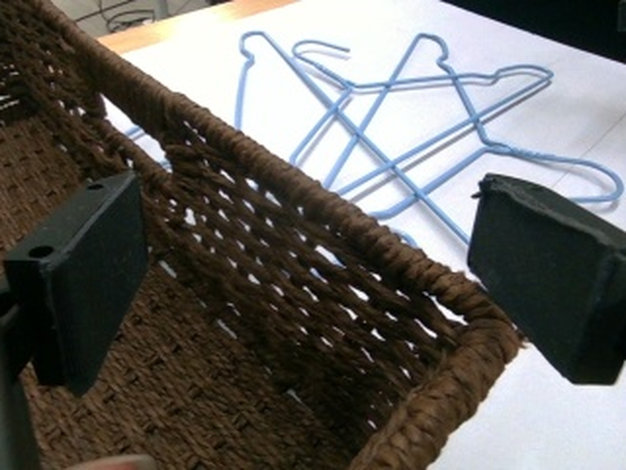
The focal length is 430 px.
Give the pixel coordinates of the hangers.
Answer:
[413, 128]

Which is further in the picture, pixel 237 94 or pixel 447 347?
pixel 237 94

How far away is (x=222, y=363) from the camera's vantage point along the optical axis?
20.9 centimetres

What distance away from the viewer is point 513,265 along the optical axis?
9.2 cm

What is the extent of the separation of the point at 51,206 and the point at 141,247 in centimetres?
21.6

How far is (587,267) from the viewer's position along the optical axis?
2.88 inches

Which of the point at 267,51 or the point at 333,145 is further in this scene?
the point at 267,51

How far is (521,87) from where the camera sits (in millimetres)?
447

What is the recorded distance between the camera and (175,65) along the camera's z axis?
416 mm

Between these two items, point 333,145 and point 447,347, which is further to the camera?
point 333,145

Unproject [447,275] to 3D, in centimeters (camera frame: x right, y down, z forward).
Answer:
(3.4, 1.0, 11.0)

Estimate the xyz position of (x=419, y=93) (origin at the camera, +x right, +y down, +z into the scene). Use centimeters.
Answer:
(10.3, -13.8, 42.1)

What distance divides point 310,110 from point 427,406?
12.97 inches

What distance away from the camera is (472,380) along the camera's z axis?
0.093 meters

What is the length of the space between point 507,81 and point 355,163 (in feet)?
0.754

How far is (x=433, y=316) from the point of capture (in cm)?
11.6

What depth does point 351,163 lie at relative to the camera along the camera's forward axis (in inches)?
13.22

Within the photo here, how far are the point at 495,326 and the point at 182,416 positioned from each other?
14.9cm
